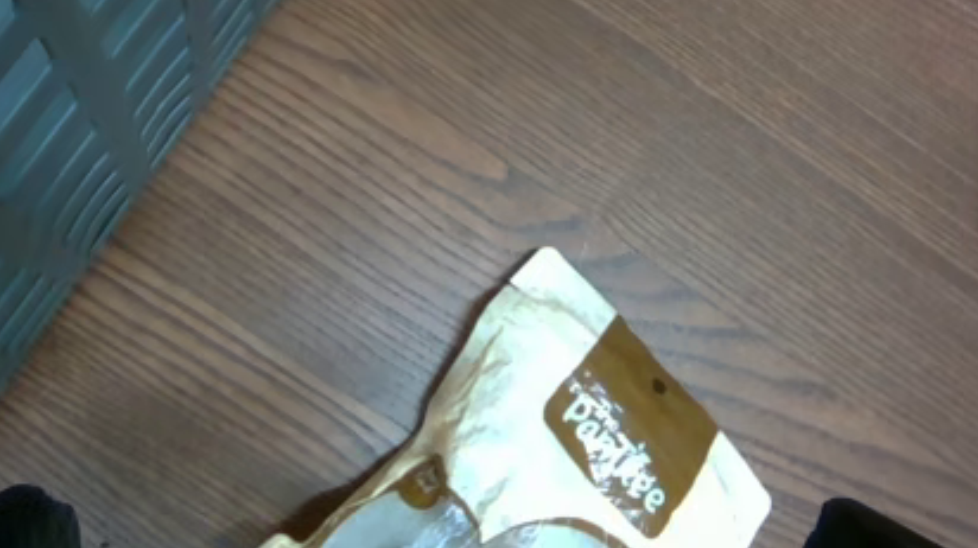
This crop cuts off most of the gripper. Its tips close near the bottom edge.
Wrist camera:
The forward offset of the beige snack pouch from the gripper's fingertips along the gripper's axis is 15.2 centimetres.
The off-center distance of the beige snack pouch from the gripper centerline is 5.0 centimetres right.
